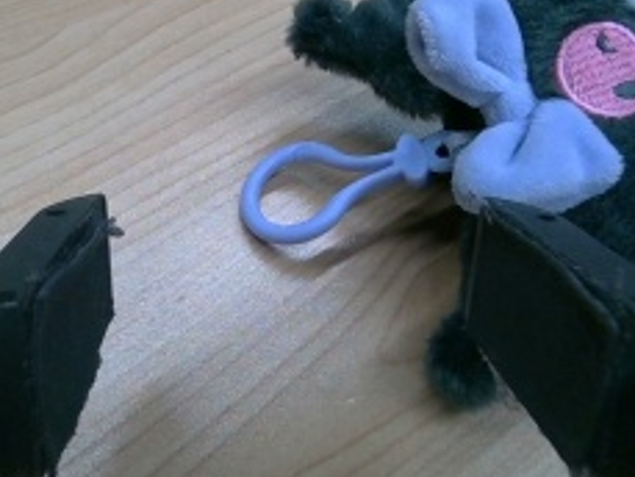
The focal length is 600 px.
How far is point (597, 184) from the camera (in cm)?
10.8
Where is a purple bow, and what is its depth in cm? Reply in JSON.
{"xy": [539, 162], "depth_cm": 10.8}
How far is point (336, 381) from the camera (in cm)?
12.4
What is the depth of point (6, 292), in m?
0.07
